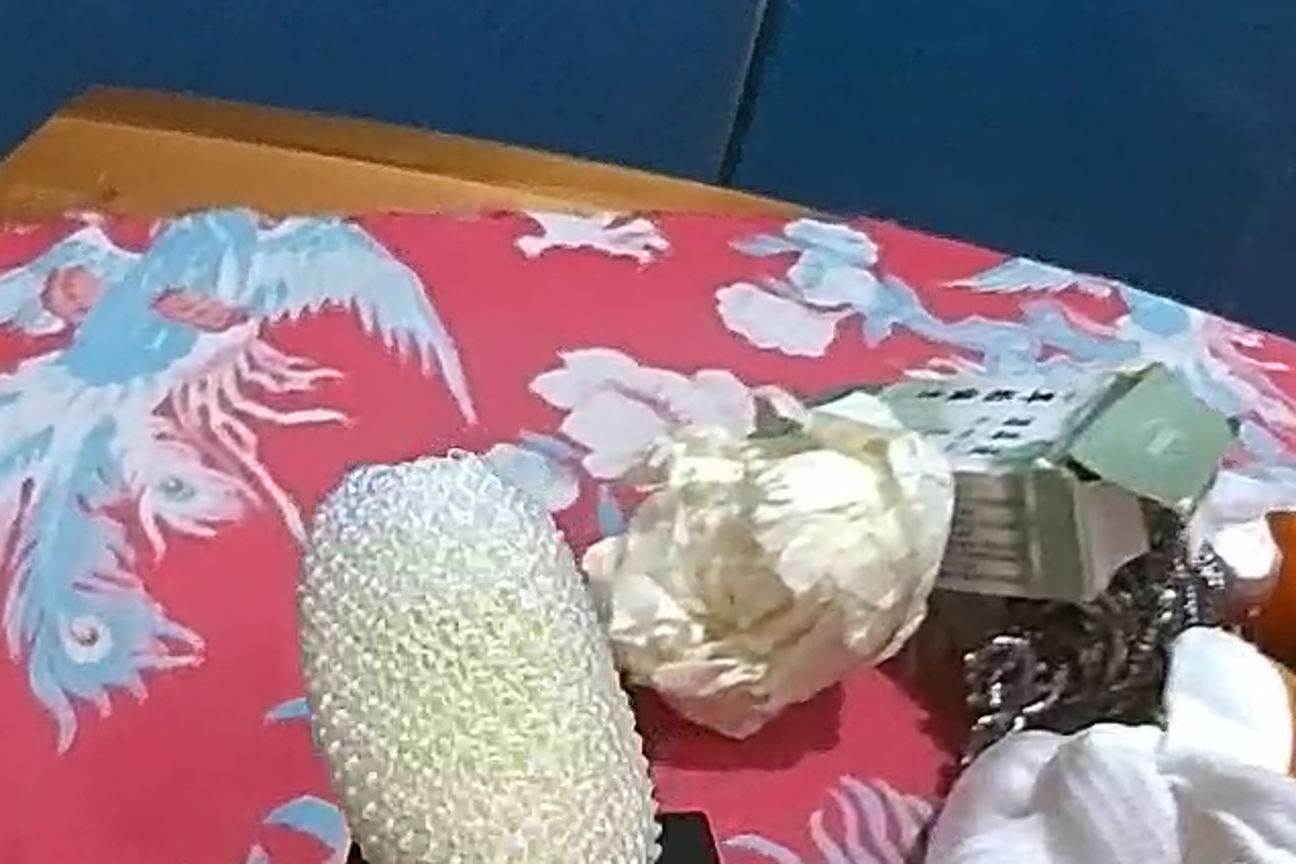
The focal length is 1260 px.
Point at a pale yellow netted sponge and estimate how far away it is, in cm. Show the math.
Location: (465, 691)
Edge pixels: (340, 800), (624, 699)
Span in the image = √((624 - 340)² + (800 - 699)²) = 301 px
Physical span ≈ 2.5 cm
Depth = focal length × physical span / span in the image = 1260 × 2.5 / 301 = 10.5 cm
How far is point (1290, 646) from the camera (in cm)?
24.4
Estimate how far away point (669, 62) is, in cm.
59.8
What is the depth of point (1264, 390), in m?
0.40
